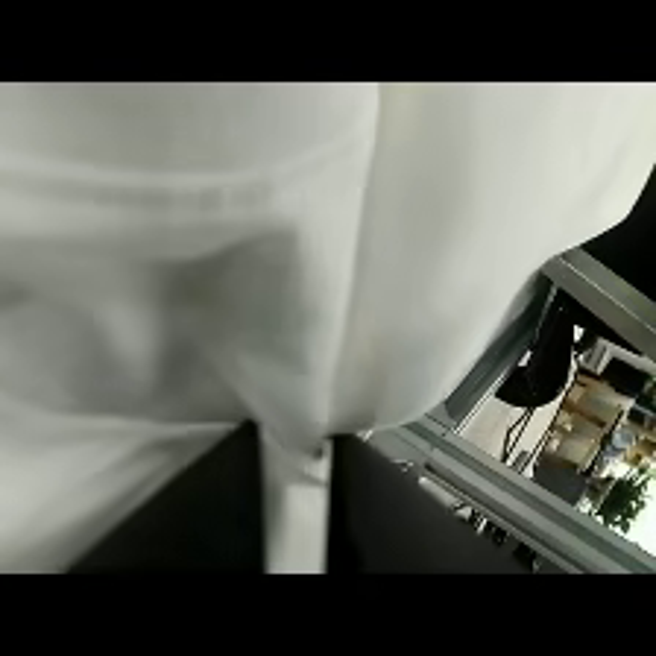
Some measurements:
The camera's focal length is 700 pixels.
What's the camera's distance to the point at [598, 247]? 18.9 in
